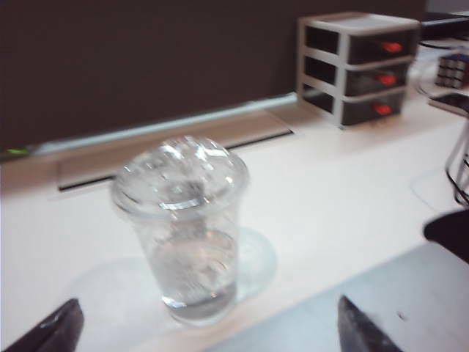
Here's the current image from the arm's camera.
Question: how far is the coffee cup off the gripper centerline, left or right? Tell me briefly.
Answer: Looks like 2.7 cm to the left.

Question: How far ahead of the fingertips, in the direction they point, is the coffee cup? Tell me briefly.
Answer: About 10.1 cm, forward only.

